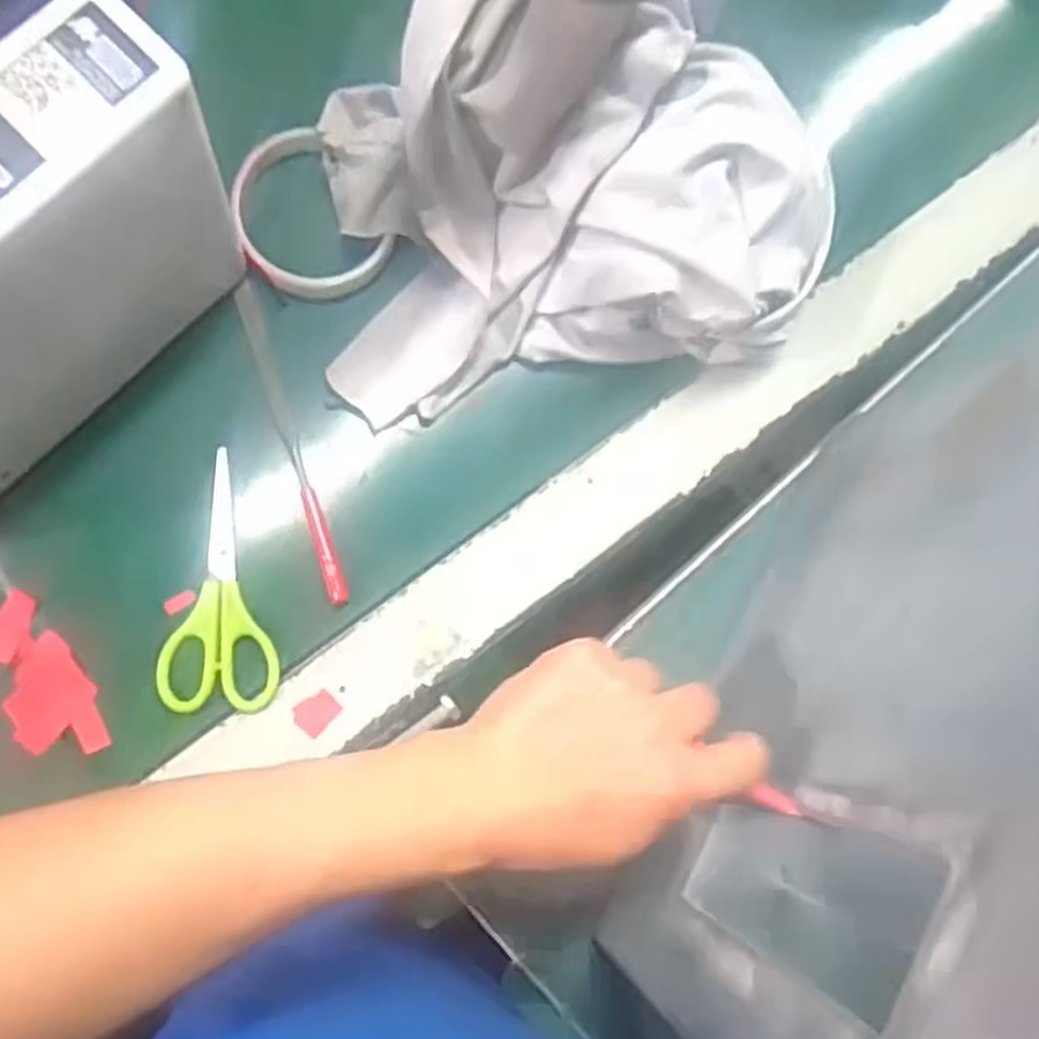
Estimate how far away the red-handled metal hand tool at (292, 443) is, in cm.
45.5
